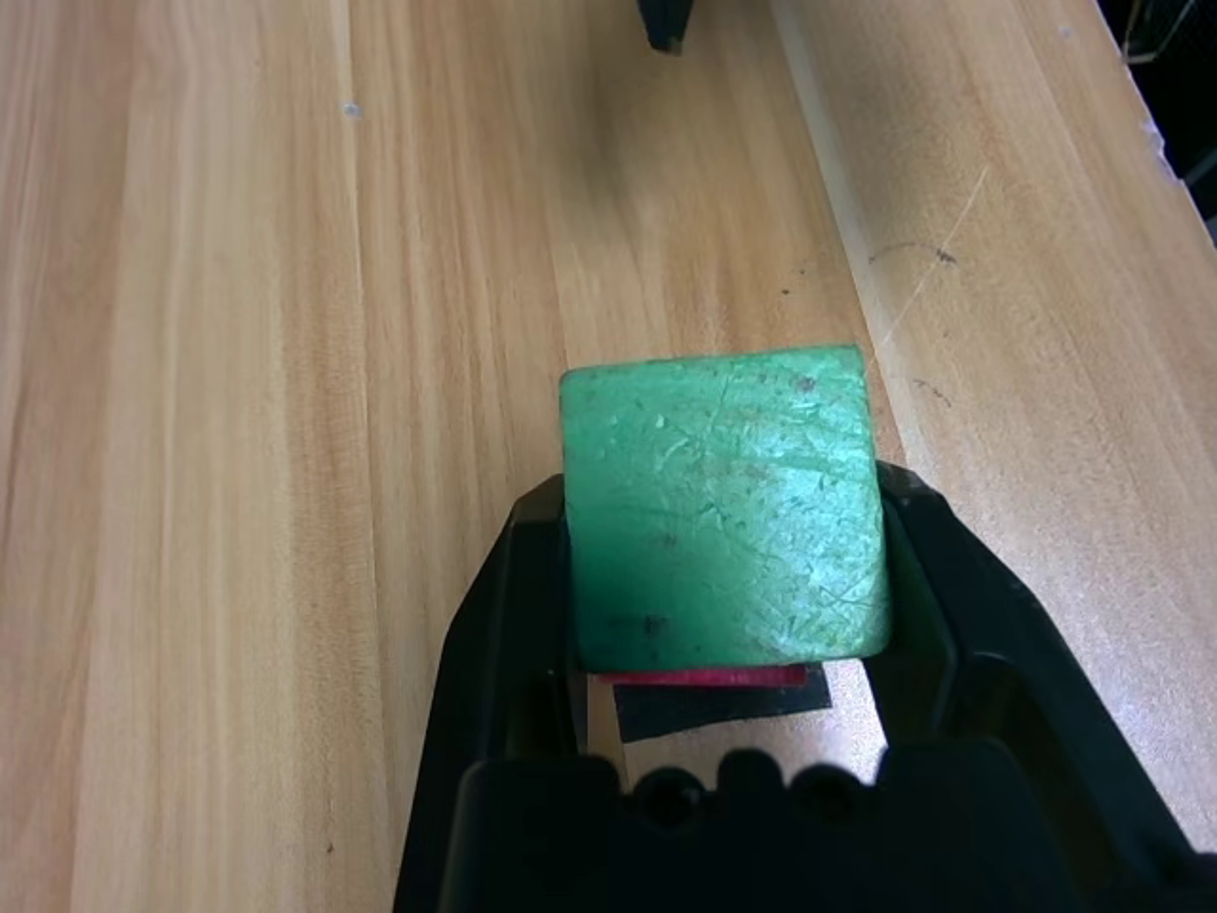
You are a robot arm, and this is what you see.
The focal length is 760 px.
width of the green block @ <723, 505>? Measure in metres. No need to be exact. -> 0.04 m
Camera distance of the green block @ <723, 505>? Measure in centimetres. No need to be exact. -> 10 cm
